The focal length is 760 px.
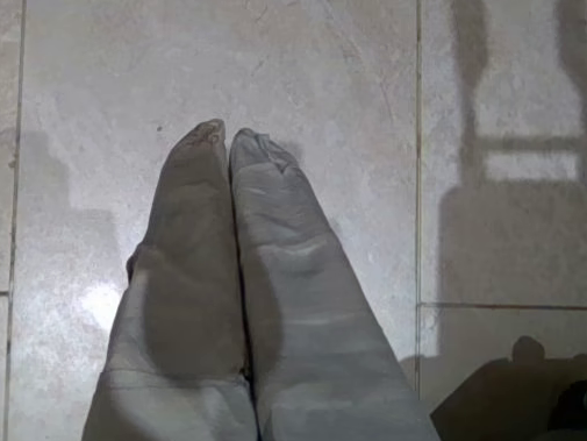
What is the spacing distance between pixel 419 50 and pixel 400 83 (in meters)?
0.032

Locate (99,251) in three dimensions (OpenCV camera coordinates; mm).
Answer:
(-161, 25, 616)

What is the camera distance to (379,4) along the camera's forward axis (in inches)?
26.19

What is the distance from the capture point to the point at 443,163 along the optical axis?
66.8cm

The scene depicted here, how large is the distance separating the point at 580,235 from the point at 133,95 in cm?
38.8

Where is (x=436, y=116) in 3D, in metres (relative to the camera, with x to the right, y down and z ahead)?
(0.114, -0.087, 0.669)

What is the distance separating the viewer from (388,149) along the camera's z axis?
66.0 cm

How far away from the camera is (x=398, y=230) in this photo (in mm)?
659

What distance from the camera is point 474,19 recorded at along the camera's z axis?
67.9 centimetres

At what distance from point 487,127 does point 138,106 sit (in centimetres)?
29.1

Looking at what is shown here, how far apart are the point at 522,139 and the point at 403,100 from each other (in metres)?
0.103

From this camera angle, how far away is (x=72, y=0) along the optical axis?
2.038 ft

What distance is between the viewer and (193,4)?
2.093 ft

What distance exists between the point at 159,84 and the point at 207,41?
54mm

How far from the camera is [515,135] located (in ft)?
2.229

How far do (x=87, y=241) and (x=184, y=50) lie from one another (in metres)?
0.178

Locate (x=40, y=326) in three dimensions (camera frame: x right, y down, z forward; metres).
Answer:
(-0.208, 0.086, 0.606)

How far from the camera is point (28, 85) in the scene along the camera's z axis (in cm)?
61.2
